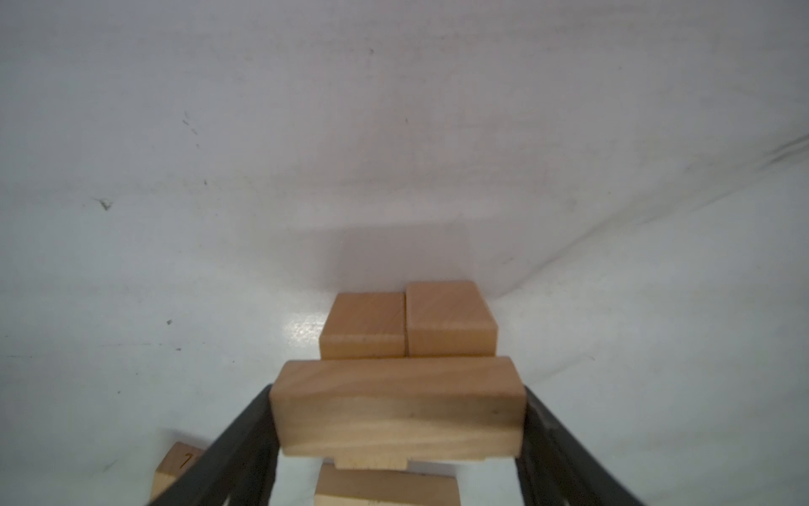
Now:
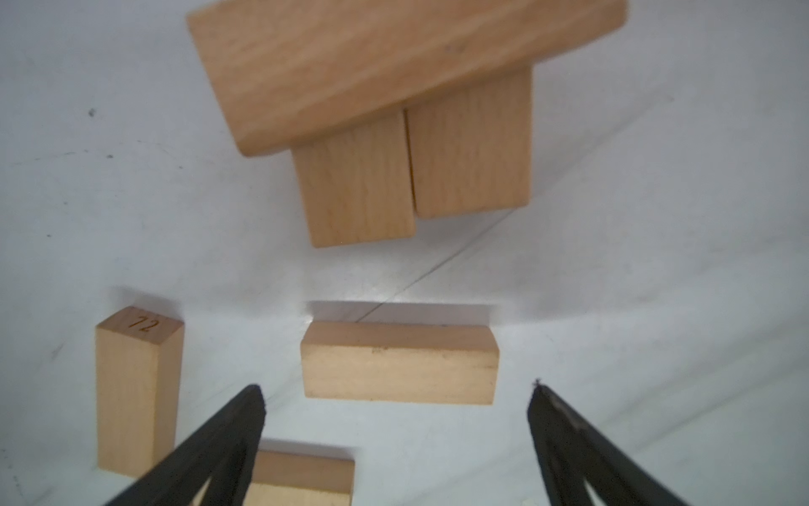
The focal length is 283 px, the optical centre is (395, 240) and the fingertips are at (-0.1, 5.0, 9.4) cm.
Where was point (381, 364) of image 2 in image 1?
out of view
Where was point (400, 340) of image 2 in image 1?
[389, 493]
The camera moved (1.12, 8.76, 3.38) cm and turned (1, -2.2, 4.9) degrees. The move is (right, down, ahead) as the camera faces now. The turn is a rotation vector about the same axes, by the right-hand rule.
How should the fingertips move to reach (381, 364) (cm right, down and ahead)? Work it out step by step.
Same point in image 1: out of view, so can't triangulate
Depth by eye ≈ 10.8 cm
Right of the camera ≈ -0.5 cm
Down from the camera ≈ 4.4 cm
From the fingertips = (right, down, depth) − fingertips = (-0.5, 4.4, 10.8) − (-0.1, 5.0, 9.4) = (-0.4, -0.6, 1.4) cm
Between the fingers? maybe
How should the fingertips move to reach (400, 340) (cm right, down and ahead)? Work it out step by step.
Same point in image 1: (389, 493)
Lens distortion: small, but non-square pixels can throw off triangulation
Depth by eye ≈ 11.0 cm
Right of the camera ≈ 0.2 cm
Down from the camera ≈ 3.7 cm
From the fingertips = (right, down, depth) − fingertips = (0.2, 3.7, 11.0) − (-0.1, 5.0, 9.4) = (0.3, -1.3, 1.6) cm
Between the fingers? no
